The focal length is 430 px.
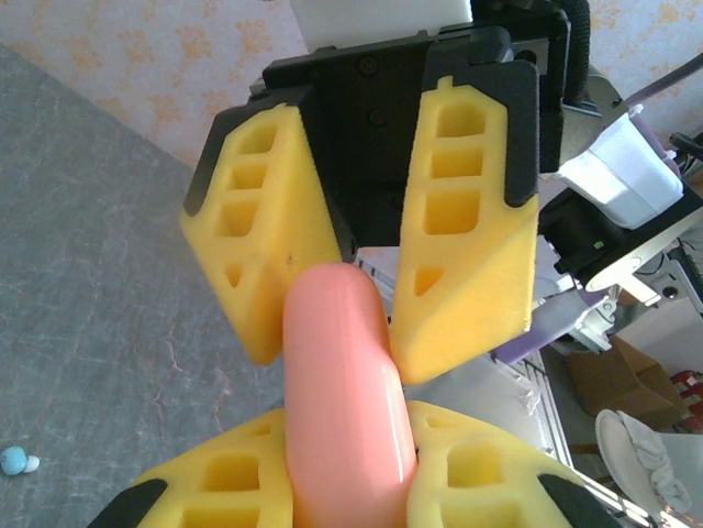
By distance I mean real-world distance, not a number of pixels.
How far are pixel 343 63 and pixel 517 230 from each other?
0.246 ft

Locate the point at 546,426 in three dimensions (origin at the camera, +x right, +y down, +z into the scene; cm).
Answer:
(40.9, 32.9, 87.5)

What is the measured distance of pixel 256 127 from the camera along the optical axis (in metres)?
0.11

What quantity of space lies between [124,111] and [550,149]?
0.77 meters

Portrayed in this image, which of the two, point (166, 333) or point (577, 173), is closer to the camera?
point (577, 173)

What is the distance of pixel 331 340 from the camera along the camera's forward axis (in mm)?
75

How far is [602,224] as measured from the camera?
40.9cm

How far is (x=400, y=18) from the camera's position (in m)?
0.12

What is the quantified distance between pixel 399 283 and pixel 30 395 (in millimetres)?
434

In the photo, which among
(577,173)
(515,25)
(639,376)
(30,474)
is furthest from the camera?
(639,376)

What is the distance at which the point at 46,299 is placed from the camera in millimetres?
439

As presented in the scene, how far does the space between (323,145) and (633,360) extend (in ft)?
10.29

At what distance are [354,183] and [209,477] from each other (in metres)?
0.10

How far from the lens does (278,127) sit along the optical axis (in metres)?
0.11

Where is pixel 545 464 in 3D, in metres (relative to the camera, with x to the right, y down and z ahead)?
(0.030, 0.030, 0.065)

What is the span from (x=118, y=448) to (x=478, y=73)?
1.438ft

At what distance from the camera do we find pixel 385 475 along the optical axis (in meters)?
0.06

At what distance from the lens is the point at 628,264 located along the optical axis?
0.40m

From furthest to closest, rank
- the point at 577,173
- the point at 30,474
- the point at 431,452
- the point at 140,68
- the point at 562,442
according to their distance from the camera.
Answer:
1. the point at 562,442
2. the point at 140,68
3. the point at 30,474
4. the point at 577,173
5. the point at 431,452

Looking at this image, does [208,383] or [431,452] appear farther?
[208,383]

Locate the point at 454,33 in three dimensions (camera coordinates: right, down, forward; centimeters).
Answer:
(2.9, -6.2, 11.6)

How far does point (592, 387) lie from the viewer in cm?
265.1

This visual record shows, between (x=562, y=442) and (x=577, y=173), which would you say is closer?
(x=577, y=173)
